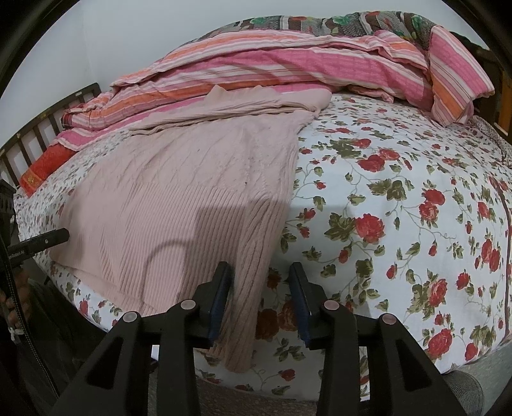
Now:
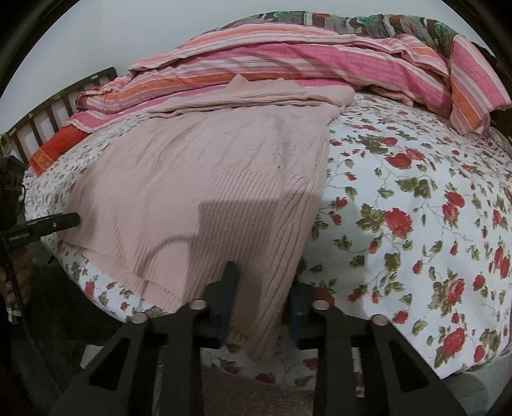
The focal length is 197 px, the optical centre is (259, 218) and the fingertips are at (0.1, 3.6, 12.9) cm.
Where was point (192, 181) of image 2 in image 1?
[168, 201]
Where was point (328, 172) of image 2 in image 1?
[296, 182]
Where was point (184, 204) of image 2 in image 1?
[161, 224]
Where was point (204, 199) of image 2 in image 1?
[178, 218]
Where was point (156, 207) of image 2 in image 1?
[137, 227]
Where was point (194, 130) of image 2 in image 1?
[169, 148]
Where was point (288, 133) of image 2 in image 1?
[253, 148]
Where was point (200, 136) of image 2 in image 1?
[175, 155]
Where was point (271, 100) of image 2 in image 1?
[246, 111]
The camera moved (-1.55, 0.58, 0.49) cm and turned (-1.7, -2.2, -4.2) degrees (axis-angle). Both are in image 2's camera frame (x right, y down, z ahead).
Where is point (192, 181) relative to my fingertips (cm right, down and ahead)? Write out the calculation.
Same point in image 1: (168, 201)
Lens distortion: too large to triangulate
Depth by eye ≈ 14.5 cm
Right of the camera ≈ -5.2 cm
Down from the camera ≈ -2.8 cm
From the fingertips = (right, down, depth) - fingertips = (-5.2, -2.8, 14.5) - (0.1, 3.6, 12.9) = (-5.3, -6.4, 1.6) cm
If I closed now, would that point be between the fingertips? no
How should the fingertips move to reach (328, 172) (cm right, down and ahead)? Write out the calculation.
Same point in image 1: (296, 182)
Lens distortion: too large to triangulate
Depth by eye ≈ 13.5 cm
Right of the camera ≈ 5.0 cm
Down from the camera ≈ -3.3 cm
From the fingertips = (right, down, depth) - fingertips = (5.0, -3.3, 13.5) - (0.1, 3.6, 12.9) = (4.9, -6.9, 0.6) cm
If I closed now, would that point be between the fingertips? no
